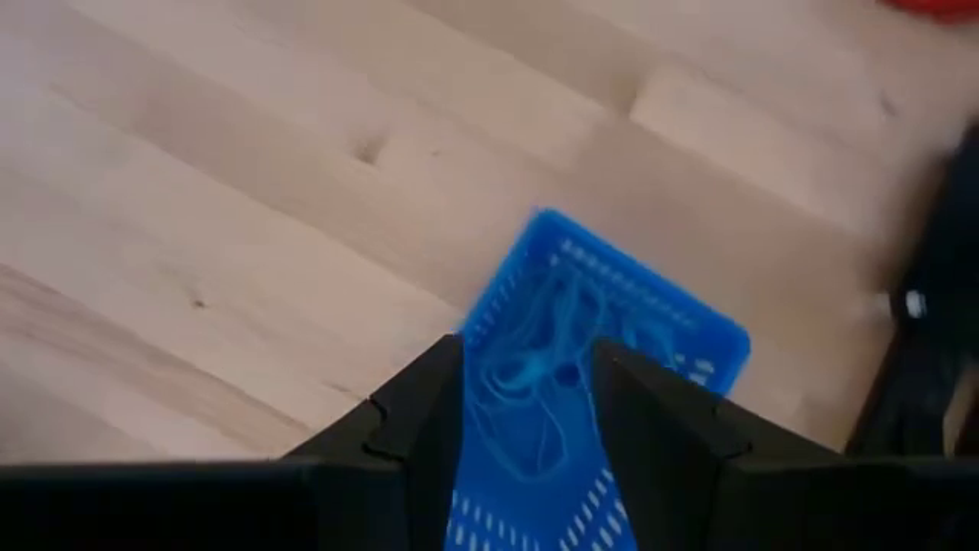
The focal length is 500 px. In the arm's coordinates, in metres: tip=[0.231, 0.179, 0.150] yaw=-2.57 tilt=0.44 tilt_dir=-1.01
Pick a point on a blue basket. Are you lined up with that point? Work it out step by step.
Blue basket: pixel (572, 401)
Going straight down, the gripper lands at: (505, 330)
Gap right in the picture ≈ 0.036 m
Gap up in the picture ≈ -0.037 m
Picture right, in the arm's axes = (cos(yaw), sin(yaw)) = (cos(-2.57), sin(-2.57)) = (-0.841, -0.541)
Picture up, in the arm's axes = (-sin(yaw), cos(yaw)) = (0.541, -0.841)
Move = gap right × picture right + gap up × picture up = 0.036 × (-0.841, -0.541) + (-0.037) × (0.541, -0.841) = (-0.050, 0.012) m
Target = tip + move = (0.231, 0.179) + (-0.050, 0.012) = (0.181, 0.191) m
Distance to move = √((-0.050)² + 0.012²) = 0.051 m
Lined up (within 0.02 m)? 0.051 ≥ 0.02, so no
